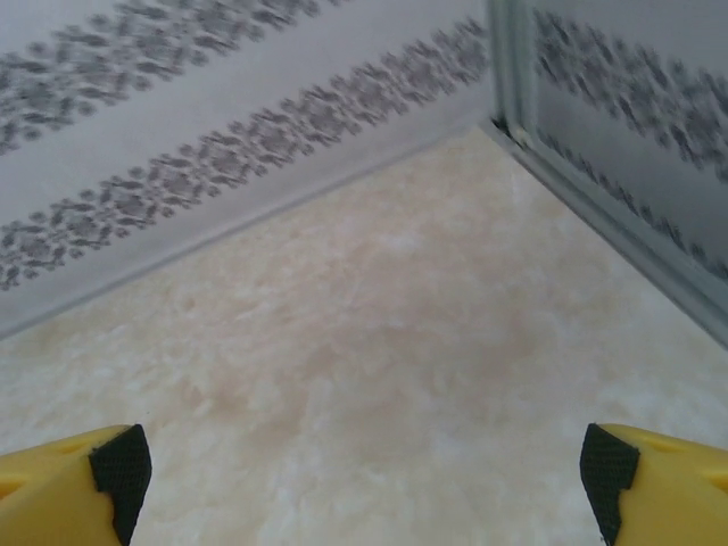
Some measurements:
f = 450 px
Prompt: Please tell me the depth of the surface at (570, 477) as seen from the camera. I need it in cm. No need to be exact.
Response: 26 cm or so.

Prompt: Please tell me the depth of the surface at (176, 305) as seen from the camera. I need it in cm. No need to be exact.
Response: 47 cm or so.

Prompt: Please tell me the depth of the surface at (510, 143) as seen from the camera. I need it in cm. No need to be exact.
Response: 50 cm or so.

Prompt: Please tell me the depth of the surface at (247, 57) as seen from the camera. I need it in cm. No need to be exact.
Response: 44 cm or so.

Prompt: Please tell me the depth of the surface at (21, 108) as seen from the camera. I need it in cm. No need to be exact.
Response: 41 cm or so.

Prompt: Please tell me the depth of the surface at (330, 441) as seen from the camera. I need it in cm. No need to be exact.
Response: 32 cm or so.

